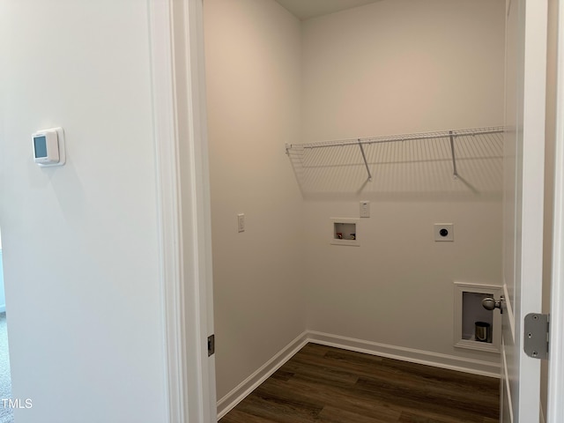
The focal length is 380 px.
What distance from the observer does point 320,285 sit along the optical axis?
333 centimetres

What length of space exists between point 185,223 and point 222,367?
65.2 inches

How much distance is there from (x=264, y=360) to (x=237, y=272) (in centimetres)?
79

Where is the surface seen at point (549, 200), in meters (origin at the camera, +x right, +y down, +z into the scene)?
(0.57, -0.02, 0.82)

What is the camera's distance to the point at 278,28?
2.90 meters

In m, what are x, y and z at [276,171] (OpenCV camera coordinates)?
(-0.04, -0.31, 2.93)

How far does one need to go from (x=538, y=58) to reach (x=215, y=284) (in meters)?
1.96

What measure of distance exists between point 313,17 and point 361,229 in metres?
1.79

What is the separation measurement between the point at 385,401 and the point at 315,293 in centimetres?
109

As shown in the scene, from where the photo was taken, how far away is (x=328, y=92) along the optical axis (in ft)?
10.3

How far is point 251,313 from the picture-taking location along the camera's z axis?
265 cm

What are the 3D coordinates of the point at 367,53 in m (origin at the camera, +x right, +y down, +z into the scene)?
(0.67, -1.23, 2.95)

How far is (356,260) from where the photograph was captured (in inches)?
123

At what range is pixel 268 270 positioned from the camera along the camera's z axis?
284 cm

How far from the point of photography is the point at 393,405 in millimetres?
2414

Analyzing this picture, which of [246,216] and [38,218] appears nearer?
[38,218]

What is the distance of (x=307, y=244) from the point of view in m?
3.35

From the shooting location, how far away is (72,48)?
123cm

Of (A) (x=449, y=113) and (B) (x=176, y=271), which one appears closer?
(B) (x=176, y=271)

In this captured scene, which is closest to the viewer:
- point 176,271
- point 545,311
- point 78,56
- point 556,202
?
point 556,202

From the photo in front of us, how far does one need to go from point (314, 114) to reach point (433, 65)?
38.3 inches

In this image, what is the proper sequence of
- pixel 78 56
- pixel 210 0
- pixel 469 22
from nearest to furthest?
pixel 78 56
pixel 210 0
pixel 469 22

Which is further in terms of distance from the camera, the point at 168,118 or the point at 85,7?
the point at 85,7
